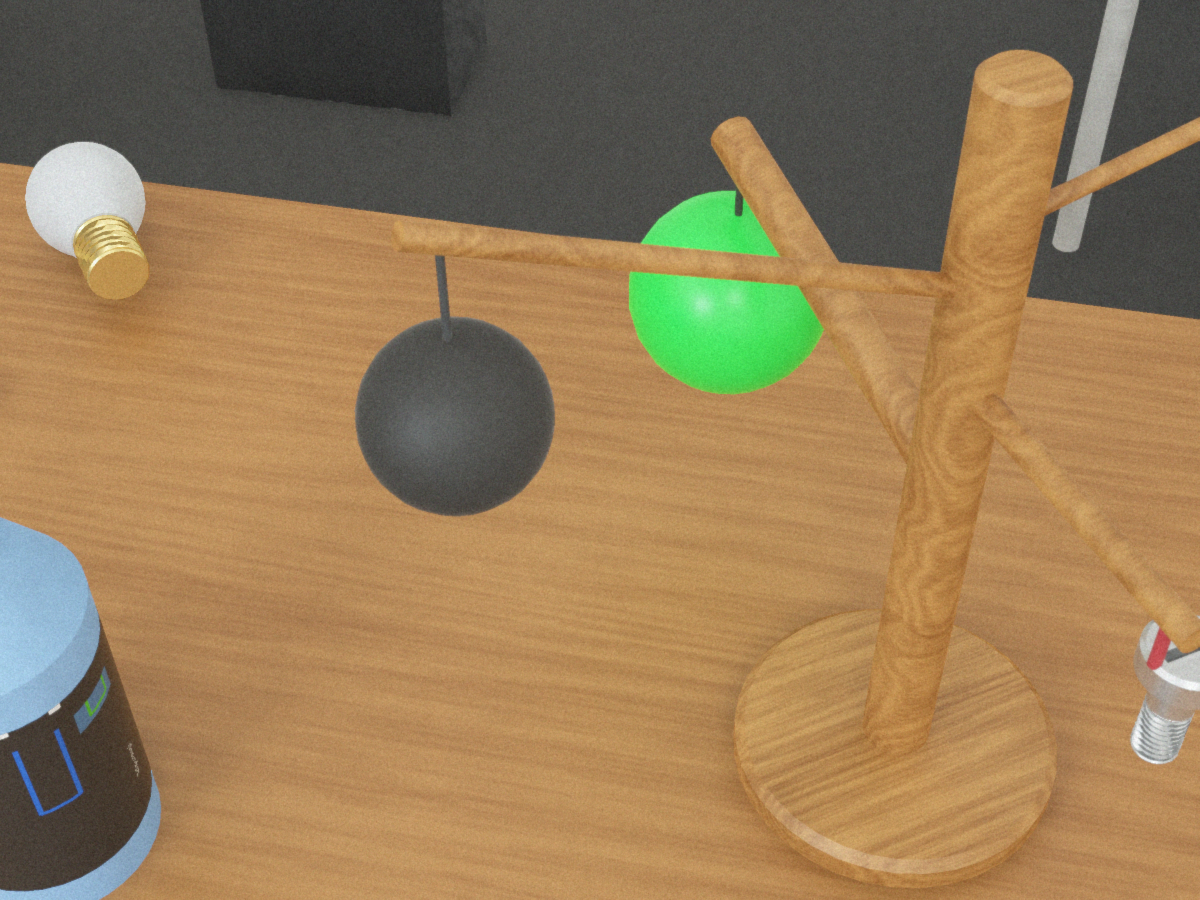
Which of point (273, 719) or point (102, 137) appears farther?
point (102, 137)

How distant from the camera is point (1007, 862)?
0.521m

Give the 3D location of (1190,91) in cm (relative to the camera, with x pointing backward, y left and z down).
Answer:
(-201.7, -70.1, -42.5)

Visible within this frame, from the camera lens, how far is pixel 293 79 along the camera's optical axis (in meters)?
1.998

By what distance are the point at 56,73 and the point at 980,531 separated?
172.0 centimetres

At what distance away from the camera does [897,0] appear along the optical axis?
2167 mm

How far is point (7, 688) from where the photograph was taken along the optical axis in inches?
17.28

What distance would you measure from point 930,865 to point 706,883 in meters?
0.067

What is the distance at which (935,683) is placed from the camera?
51.0cm

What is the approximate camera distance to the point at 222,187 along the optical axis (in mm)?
1896

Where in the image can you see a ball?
[455, 417]

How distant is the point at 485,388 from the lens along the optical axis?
1.135 ft

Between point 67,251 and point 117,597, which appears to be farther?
point 67,251

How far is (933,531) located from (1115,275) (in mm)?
1407

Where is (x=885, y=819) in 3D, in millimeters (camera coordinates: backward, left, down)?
(-515, -87, 112)

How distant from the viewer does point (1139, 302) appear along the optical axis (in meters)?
1.746

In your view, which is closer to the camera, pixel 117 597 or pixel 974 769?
pixel 974 769

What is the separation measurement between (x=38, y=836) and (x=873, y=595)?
28.6cm
